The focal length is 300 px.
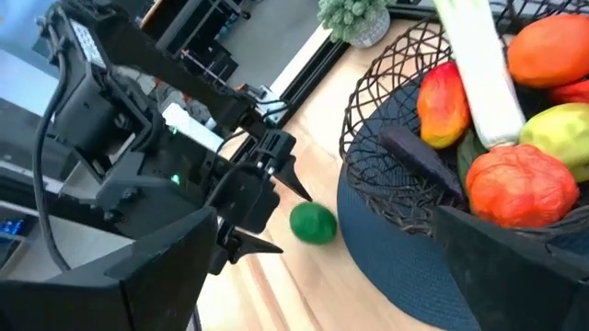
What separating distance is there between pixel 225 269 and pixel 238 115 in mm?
319

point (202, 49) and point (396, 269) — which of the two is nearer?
point (396, 269)

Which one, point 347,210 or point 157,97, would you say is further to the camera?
point 157,97

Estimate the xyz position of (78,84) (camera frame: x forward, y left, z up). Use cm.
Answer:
(26.8, 19.8, 7.6)

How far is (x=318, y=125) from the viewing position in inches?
24.42

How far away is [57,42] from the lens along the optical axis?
322 millimetres

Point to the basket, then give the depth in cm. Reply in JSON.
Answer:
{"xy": [405, 110], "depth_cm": 45.5}

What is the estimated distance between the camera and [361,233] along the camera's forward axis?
1.430ft

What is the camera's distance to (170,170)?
0.25 metres

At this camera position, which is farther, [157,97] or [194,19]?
[194,19]

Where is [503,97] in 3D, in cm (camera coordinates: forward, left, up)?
(31.1, -22.0, 7.4)

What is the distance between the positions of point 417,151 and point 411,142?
14mm

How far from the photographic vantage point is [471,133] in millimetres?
359

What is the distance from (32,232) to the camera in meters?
5.16

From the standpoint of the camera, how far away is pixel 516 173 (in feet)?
0.77

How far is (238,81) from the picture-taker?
3.25 metres

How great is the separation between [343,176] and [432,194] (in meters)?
0.16

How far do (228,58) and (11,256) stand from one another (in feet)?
15.99
